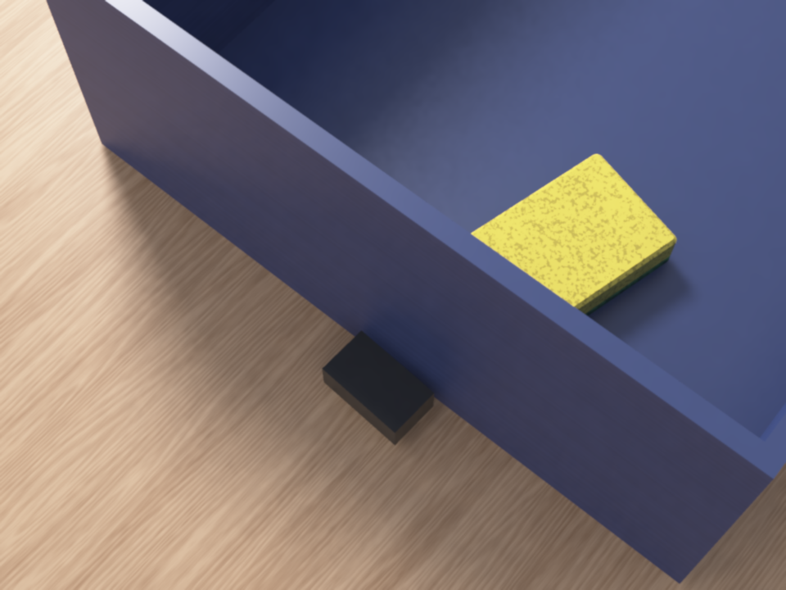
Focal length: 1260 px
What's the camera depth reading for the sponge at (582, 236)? Looks like 0.669m.
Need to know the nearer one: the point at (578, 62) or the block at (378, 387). Should be the block at (378, 387).
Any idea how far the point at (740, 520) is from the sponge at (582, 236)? Roughly 0.166m in a straight line.
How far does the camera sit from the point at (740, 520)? 0.630m from the camera.
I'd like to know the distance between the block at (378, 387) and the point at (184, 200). Looks like 0.158m.
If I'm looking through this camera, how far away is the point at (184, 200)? About 0.699m from the camera.
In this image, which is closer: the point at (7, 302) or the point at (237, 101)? Closer: the point at (237, 101)
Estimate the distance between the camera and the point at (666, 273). Roughly 0.686m.
